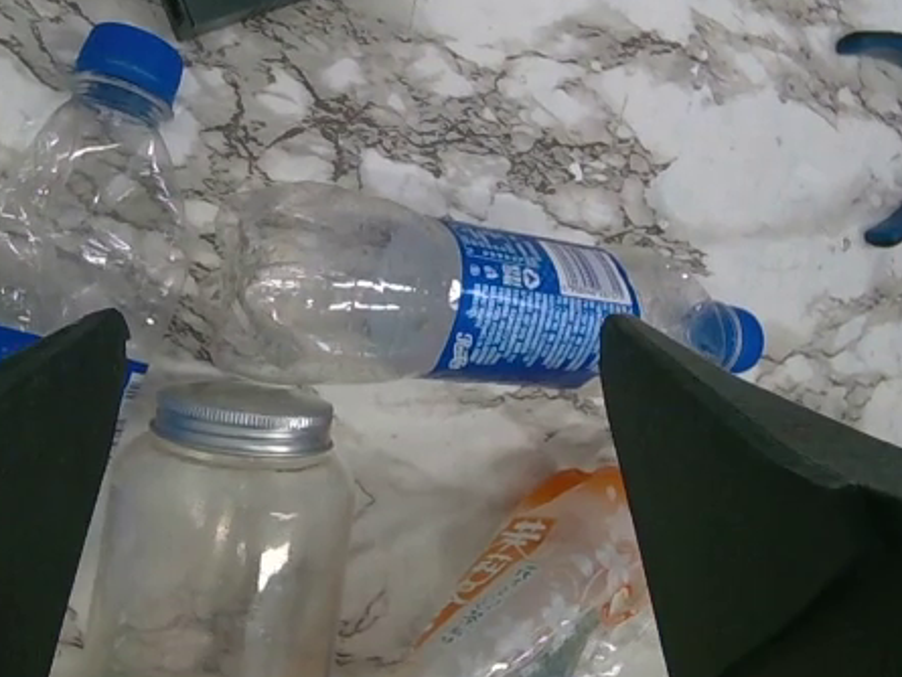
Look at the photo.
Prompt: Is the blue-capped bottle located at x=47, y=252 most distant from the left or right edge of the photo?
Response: Right.

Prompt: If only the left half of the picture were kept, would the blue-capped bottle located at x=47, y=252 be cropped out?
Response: No.

